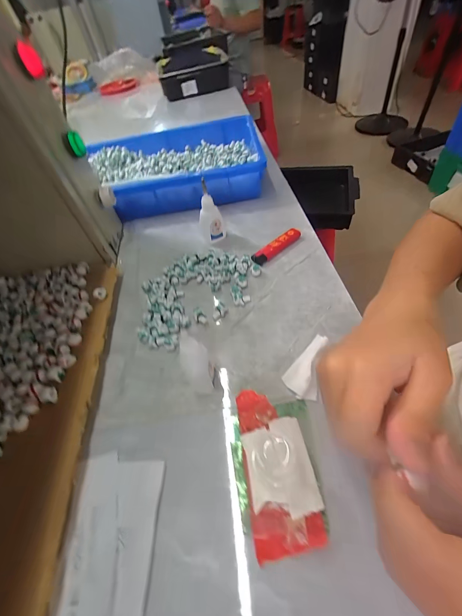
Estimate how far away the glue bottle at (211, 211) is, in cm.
36.6
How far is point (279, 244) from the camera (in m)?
0.348
